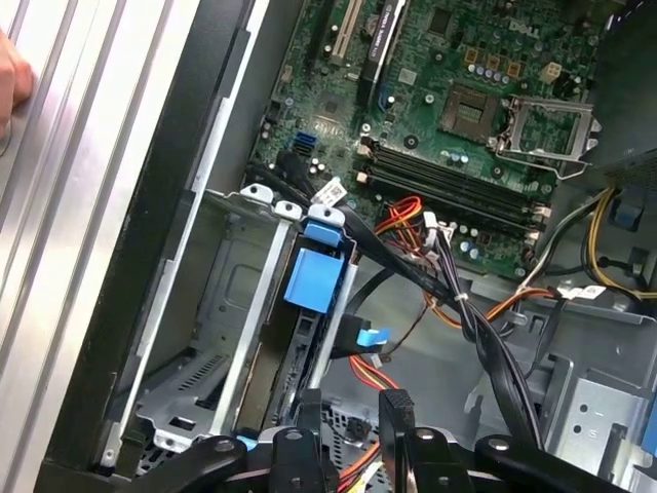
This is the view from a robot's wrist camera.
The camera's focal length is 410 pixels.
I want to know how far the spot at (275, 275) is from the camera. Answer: 0.197 meters
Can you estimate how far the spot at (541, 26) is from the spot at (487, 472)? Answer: 0.364 meters
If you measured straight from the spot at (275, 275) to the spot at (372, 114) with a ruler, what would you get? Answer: 0.194 meters
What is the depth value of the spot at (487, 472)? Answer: 0.108 meters
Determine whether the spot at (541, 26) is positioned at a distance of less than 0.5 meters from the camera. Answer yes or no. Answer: Yes
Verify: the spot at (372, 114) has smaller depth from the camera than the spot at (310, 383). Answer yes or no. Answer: No
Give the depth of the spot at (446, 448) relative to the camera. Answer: 0.104 meters
